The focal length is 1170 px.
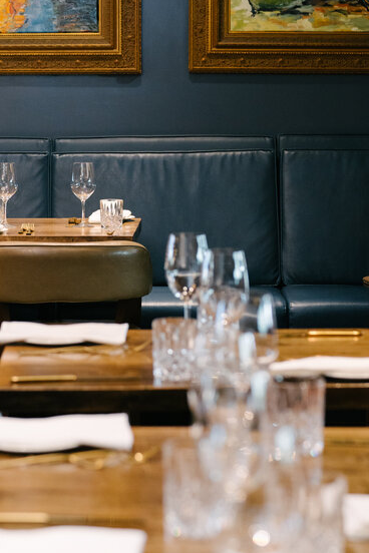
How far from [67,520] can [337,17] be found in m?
4.25

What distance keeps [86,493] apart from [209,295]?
0.56 meters

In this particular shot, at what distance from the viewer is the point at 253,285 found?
17.1ft

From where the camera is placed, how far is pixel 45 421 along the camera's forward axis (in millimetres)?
1878

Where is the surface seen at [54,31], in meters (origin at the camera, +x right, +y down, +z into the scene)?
(-0.60, -1.14, 5.34)

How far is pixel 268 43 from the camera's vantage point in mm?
5351

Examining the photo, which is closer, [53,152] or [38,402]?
[38,402]

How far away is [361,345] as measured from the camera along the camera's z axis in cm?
254

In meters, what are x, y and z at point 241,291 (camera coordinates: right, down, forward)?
(0.10, 0.03, 2.13)

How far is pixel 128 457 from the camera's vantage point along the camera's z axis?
69.6 inches

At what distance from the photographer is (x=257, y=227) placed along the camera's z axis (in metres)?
5.20

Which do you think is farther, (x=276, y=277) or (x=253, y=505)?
(x=276, y=277)

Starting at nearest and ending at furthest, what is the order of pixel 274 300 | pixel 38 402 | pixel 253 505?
pixel 253 505 < pixel 38 402 < pixel 274 300

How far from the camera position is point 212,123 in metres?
5.44

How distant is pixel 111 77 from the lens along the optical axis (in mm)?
5401

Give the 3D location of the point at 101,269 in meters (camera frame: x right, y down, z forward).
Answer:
(-0.23, -0.02, 3.30)

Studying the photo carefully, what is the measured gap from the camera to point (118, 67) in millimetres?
5365

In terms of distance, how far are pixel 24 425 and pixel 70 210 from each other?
338cm

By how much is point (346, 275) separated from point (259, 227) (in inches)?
17.3

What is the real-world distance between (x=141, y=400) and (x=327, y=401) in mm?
348

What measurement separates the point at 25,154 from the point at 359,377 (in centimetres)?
319

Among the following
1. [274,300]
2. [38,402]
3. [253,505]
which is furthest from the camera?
[274,300]
